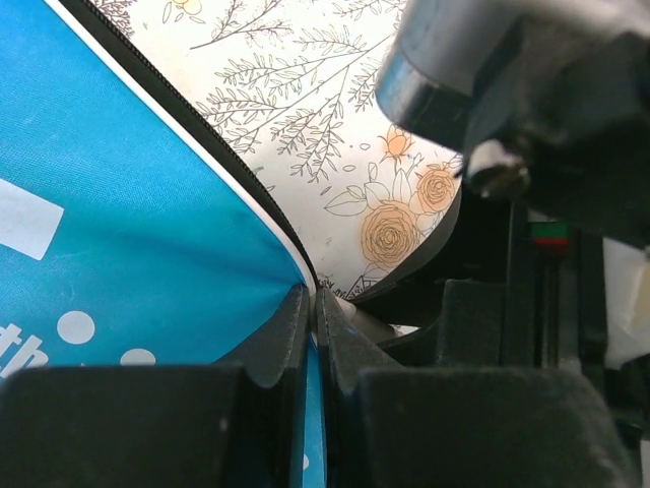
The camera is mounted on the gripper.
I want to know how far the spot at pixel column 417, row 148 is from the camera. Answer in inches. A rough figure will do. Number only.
9
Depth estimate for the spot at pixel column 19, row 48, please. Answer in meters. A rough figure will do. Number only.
0.11
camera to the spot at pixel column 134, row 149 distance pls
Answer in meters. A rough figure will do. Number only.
0.12
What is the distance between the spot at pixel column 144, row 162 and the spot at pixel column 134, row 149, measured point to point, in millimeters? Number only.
5
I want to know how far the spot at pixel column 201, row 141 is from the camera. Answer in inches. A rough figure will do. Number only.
5
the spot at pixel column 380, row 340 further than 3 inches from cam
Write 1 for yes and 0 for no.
1
